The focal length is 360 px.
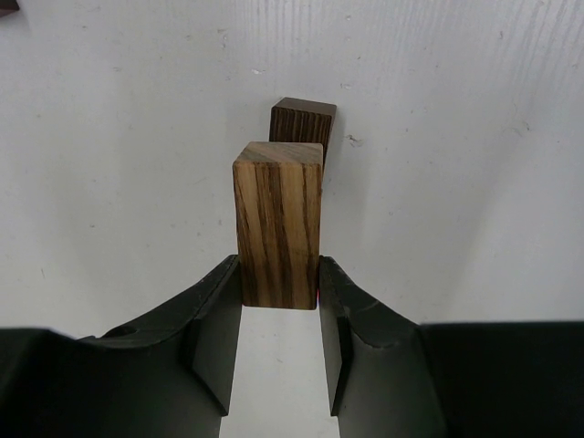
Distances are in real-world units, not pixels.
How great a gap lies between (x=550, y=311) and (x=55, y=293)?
1.251 ft

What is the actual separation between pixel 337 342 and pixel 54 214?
0.265 meters

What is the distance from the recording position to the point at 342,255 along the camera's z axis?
23.6cm

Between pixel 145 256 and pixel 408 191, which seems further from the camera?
pixel 145 256

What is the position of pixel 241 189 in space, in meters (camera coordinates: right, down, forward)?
(-0.018, -0.012, 0.122)

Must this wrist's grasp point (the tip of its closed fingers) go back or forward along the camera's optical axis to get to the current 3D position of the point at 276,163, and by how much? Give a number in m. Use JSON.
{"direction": "back", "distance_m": 0.032}

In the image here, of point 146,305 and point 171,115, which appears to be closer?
point 171,115

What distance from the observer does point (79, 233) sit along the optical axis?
269mm

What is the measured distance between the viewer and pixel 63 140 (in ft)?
0.765

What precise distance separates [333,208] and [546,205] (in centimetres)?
11.9

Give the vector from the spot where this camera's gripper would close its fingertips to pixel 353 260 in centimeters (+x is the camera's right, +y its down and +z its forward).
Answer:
(4.5, 0.8, 8.7)

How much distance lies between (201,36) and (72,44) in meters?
0.079

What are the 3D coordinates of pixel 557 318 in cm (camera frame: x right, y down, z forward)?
(17.1, 6.1, 23.0)

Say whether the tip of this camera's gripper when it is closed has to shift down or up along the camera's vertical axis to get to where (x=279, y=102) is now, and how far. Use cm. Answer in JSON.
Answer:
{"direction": "up", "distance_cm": 7.8}

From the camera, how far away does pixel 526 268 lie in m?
0.217

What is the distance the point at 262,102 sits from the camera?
0.199 m

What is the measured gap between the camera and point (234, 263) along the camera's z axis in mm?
134

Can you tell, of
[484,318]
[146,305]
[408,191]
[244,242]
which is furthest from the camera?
[146,305]

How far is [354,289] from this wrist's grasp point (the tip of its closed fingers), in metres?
0.052

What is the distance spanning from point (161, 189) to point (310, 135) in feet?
0.387

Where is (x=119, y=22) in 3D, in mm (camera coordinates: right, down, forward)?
(-95, -110, 192)

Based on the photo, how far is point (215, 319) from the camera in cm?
9.6

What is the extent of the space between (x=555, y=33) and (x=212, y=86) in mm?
169

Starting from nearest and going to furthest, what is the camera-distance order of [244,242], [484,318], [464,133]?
[244,242] < [464,133] < [484,318]

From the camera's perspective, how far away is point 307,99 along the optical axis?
0.194m

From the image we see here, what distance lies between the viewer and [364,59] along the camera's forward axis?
0.588ft

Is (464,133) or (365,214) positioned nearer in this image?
(464,133)
